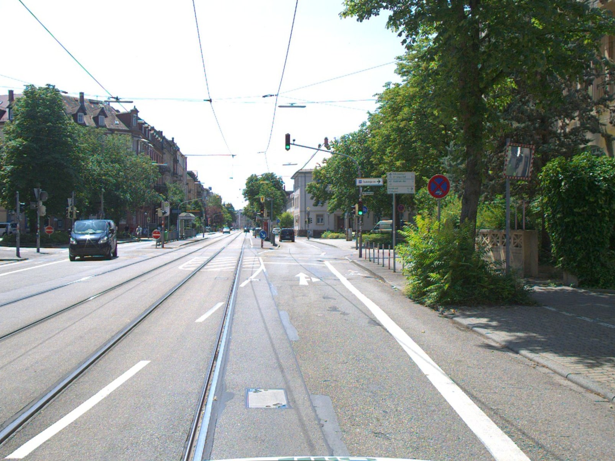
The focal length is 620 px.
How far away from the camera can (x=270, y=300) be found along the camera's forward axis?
1349 cm

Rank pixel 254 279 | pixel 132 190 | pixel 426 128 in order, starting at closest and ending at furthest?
pixel 254 279
pixel 426 128
pixel 132 190

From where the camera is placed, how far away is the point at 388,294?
15.8m

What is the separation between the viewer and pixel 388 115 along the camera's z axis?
140 feet

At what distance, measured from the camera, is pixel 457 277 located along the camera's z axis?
45.6 ft

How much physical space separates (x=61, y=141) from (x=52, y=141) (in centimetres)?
136

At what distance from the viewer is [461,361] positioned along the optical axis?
24.8ft

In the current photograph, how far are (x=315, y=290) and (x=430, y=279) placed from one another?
3053 millimetres

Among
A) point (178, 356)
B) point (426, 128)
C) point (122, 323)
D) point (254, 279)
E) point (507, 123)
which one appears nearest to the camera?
point (178, 356)

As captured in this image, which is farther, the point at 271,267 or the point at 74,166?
the point at 74,166

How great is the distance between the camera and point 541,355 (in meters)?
8.12

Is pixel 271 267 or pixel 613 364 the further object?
pixel 271 267

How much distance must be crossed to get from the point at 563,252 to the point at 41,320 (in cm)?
1270

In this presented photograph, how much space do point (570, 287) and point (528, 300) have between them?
3.92 m

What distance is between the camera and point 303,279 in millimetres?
19700

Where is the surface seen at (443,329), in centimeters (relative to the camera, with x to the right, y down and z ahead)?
(223, 154, 1027)

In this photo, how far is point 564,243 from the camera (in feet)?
53.4

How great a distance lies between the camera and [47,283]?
1762cm

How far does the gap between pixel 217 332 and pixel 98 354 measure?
6.54 ft

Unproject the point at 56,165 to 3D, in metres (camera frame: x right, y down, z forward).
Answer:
(-22.58, -5.58, 55.40)

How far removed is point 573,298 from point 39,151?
51649 mm

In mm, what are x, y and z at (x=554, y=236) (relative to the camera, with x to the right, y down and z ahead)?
(6510, 146, 16538)

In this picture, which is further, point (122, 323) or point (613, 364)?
point (122, 323)
